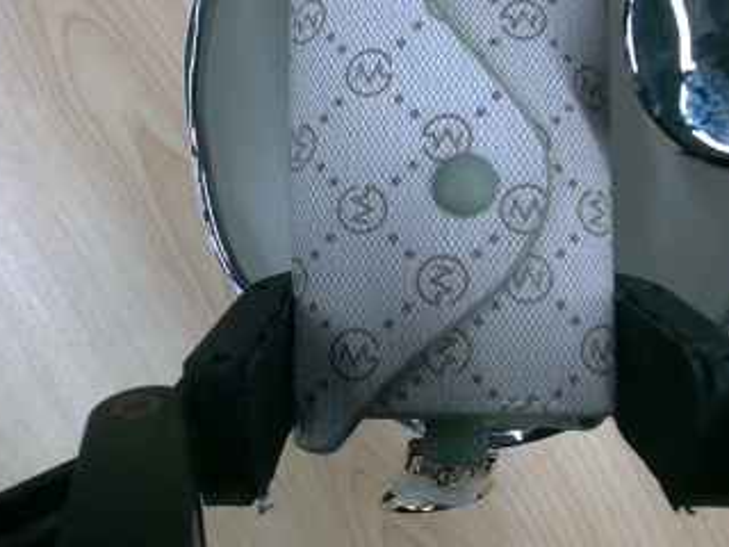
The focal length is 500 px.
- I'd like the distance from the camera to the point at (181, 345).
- 196 mm
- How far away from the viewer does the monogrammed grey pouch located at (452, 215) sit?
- 72 mm
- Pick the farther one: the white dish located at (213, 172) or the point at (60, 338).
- The point at (60, 338)
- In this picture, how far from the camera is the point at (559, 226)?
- 72 mm
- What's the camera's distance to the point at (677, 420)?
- 67 mm
